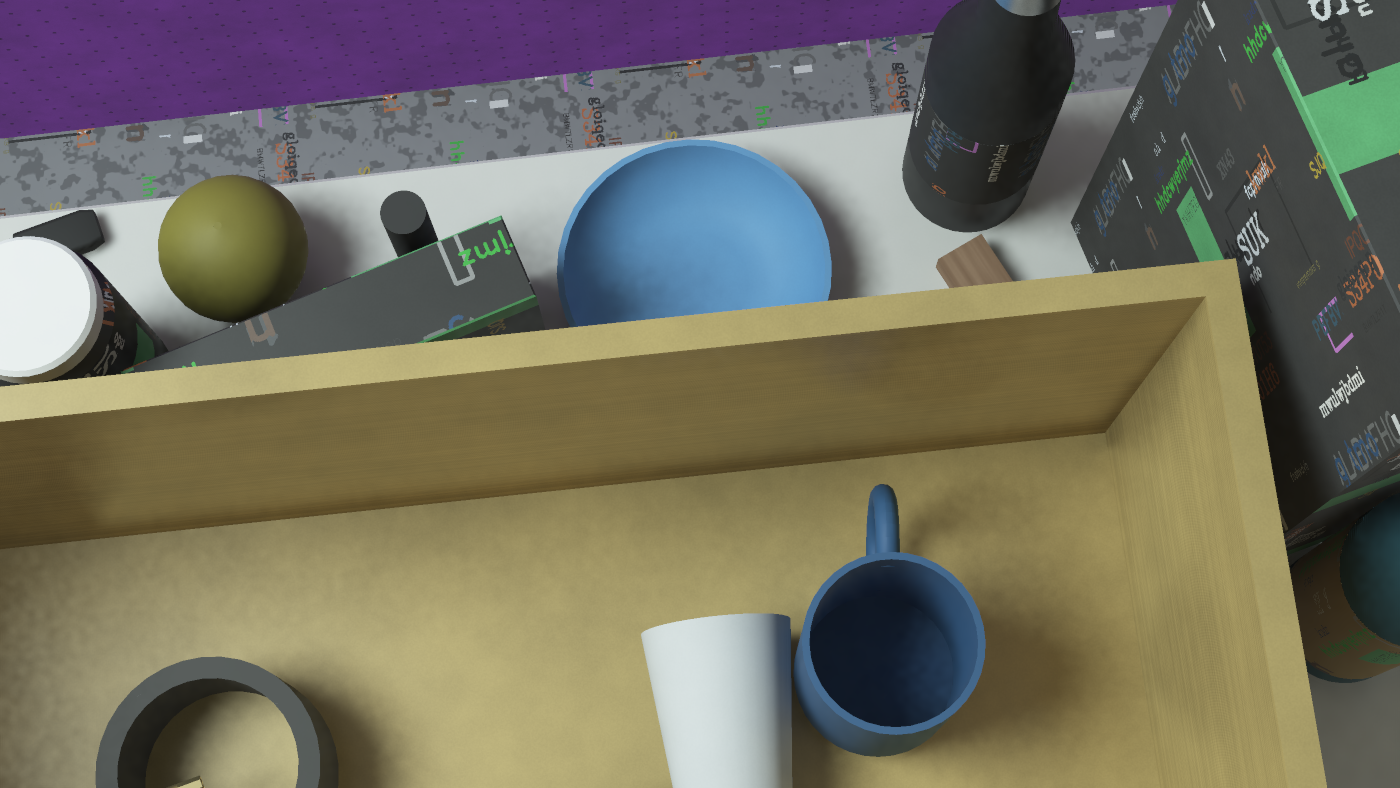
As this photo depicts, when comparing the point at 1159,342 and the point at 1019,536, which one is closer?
the point at 1159,342

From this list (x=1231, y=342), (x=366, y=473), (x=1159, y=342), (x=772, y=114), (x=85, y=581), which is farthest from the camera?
(x=772, y=114)

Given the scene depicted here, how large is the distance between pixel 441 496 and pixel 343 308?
0.350 feet

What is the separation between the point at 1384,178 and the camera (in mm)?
722

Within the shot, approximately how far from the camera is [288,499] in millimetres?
977

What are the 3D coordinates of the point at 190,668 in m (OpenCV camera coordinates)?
(-0.216, 0.116, 0.951)

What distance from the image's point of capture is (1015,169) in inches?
38.34

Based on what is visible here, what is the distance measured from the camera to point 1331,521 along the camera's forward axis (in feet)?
3.042

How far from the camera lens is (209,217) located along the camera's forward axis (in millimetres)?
984

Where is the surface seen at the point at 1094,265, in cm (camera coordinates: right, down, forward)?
(18.2, -5.9, 103.6)

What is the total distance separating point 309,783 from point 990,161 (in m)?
0.389

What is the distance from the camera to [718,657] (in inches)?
36.85

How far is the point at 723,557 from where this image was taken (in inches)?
39.77

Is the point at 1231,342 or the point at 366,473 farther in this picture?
the point at 366,473

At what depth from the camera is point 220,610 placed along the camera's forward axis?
1006 millimetres

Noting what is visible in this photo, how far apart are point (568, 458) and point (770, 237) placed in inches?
6.24

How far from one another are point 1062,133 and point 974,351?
0.243 m
